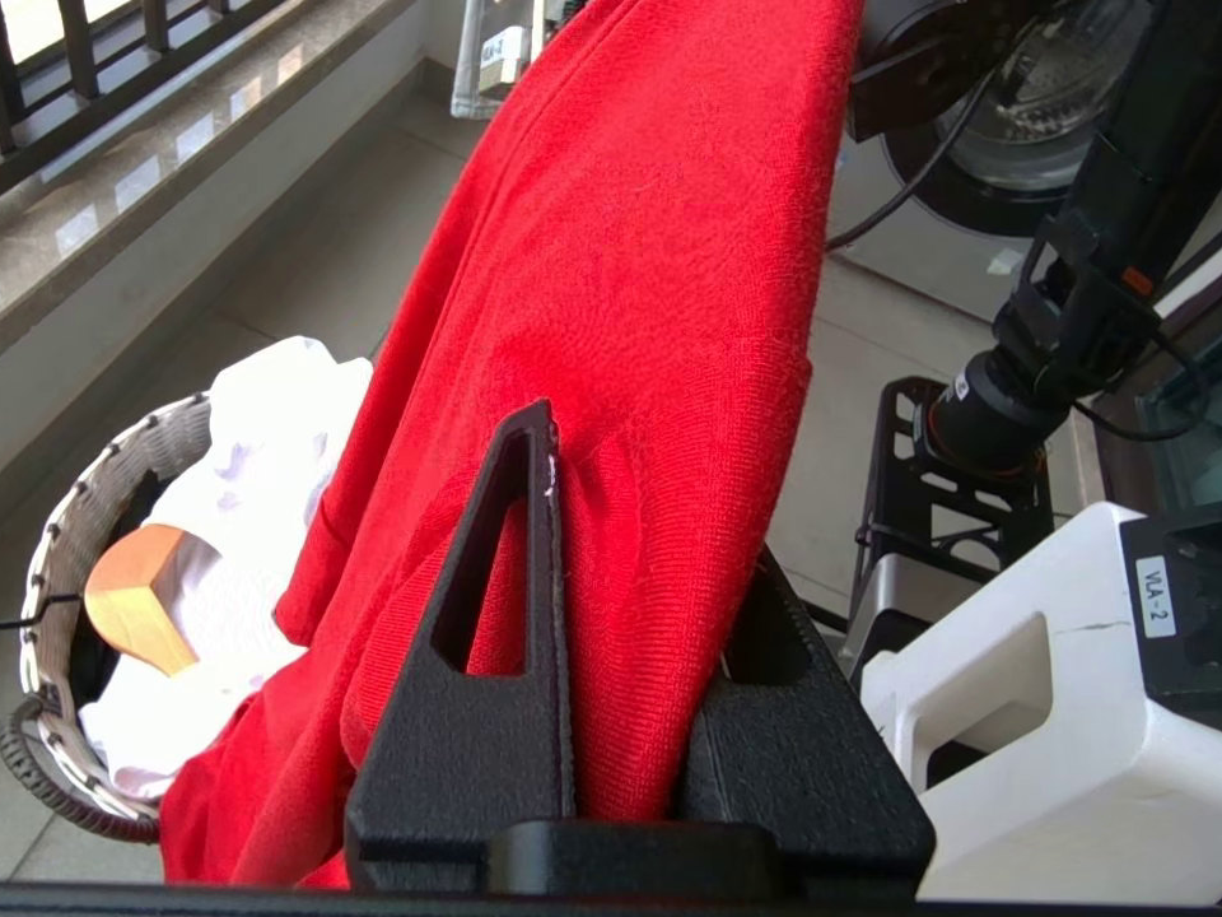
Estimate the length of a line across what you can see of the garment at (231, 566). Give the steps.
Actual span: about 38.6 cm
Edges: (151, 797), (310, 339)
Apparent span = sqrt((310 - 151)^2 + (797 - 339)^2) = 485 px
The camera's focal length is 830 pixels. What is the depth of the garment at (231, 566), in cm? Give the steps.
Depth = focal length * actual span / apparent span = 830 * 38.6 / 485 = 66.1 cm
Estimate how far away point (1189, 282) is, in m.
1.49
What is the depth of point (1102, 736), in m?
0.34
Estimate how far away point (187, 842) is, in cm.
50.5
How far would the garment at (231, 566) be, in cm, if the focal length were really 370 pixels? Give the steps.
Depth = focal length * actual span / apparent span = 370 * 38.6 / 485 = 29.4 cm
